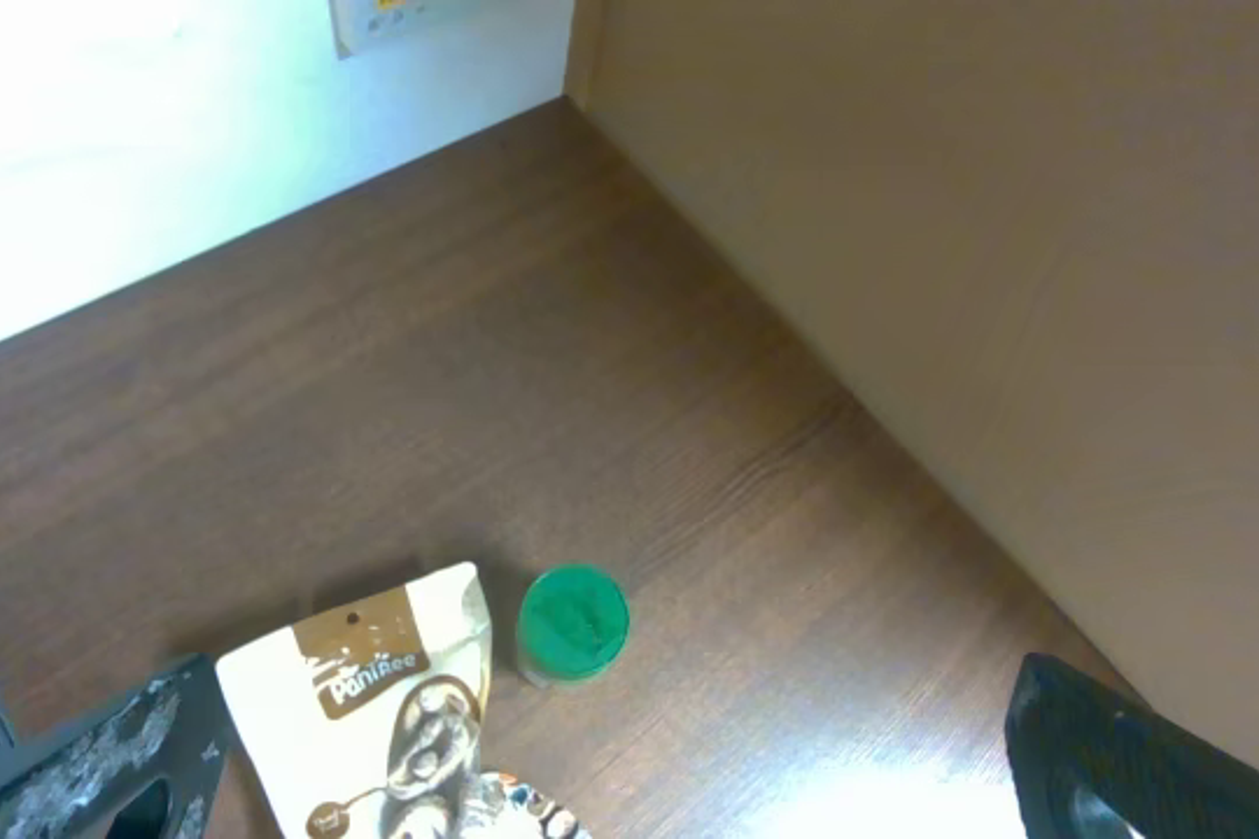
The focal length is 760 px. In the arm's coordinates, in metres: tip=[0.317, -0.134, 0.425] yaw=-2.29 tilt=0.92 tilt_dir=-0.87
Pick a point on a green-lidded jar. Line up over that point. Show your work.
Green-lidded jar: pixel (574, 609)
Spot straight below the gripper: (494, 779)
Gap right in the picture ≈ 0.039 m
Gap up in the picture ≈ 0.092 m
Picture right, in the arm's axes = (cos(yaw), sin(yaw)) = (cos(-2.29), sin(-2.29)) = (-0.659, -0.752)
Picture up, in the arm's axes = (-sin(yaw), cos(yaw)) = (0.752, -0.659)
Move = gap right × picture right + gap up × picture up = 0.039 × (-0.659, -0.752) + 0.092 × (0.752, -0.659) = (0.043, -0.090) m
Target = tip + move = (0.317, -0.134) + (0.043, -0.090) = (0.360, -0.224) m
Distance to move = √(0.043² + (-0.090)²) = 0.100 m
Already lined up (within 0.02 m)? 0.100 ≥ 0.02, so no
